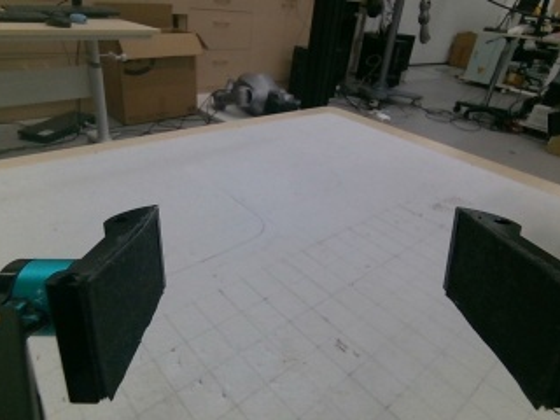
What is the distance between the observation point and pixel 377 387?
20.2cm

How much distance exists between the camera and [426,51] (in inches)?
189.48

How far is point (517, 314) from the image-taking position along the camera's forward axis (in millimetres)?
76

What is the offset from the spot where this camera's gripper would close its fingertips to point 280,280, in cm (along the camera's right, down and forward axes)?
(-0.6, 4.2, 15.4)

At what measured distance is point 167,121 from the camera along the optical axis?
245.3 cm

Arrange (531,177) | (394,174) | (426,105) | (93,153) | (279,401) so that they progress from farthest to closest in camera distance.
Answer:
1. (426,105)
2. (531,177)
3. (394,174)
4. (93,153)
5. (279,401)

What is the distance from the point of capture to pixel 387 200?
39.5 cm

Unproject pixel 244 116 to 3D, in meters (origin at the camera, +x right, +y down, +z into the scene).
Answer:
(-0.249, -0.640, 2.592)

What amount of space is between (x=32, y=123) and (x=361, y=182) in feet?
7.69

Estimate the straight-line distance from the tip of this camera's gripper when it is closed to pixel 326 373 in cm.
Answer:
12.5

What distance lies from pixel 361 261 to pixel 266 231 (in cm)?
8.0

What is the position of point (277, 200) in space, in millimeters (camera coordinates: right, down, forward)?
(-3, -9, 369)

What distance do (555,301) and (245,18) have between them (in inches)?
127.41

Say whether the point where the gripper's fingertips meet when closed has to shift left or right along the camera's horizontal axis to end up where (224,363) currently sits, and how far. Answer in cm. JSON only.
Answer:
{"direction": "left", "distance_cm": 3.6}

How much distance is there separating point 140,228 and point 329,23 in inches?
57.29

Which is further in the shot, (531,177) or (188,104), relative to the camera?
(188,104)

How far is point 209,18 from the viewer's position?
2.71 meters

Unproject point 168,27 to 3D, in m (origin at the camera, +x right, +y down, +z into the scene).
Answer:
(-0.736, -1.208, 2.474)

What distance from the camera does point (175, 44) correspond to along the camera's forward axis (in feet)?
7.45

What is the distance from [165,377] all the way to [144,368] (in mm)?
13

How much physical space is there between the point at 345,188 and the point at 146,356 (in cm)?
27.1

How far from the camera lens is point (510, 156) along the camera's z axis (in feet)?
8.57

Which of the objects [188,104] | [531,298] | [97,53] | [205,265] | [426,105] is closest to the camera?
[531,298]

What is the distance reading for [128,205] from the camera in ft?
1.09

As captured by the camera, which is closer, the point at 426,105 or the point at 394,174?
the point at 394,174

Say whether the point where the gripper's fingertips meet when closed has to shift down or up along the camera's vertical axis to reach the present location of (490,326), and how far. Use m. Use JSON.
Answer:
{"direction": "down", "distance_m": 0.018}

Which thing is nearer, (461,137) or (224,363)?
(224,363)
